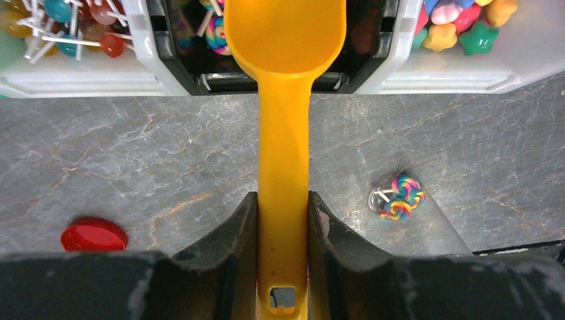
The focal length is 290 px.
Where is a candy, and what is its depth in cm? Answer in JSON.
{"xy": [440, 40], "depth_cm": 20.5}
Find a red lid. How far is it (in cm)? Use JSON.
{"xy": [92, 235], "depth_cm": 31.1}
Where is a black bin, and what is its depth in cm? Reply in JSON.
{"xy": [206, 71], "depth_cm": 17.7}
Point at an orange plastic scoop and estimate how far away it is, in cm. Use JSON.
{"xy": [285, 33], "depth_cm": 12.4}
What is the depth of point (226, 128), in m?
0.257
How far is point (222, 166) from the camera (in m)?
0.280
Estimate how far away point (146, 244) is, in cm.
33.5
